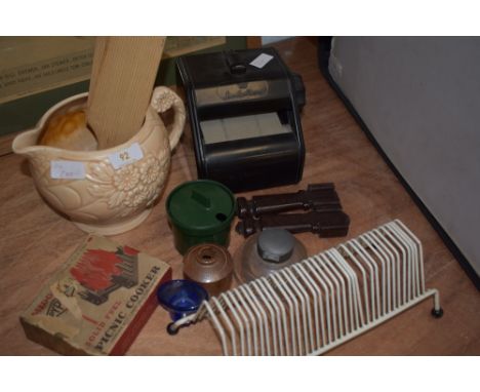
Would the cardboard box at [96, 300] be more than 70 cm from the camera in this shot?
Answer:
Yes
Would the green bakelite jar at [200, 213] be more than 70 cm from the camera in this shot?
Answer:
Yes
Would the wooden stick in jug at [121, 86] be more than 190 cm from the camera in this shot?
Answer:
No
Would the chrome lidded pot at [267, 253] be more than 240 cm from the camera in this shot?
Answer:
No
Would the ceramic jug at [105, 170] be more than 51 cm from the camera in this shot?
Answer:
Yes
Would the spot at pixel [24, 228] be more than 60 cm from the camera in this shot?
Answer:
Yes
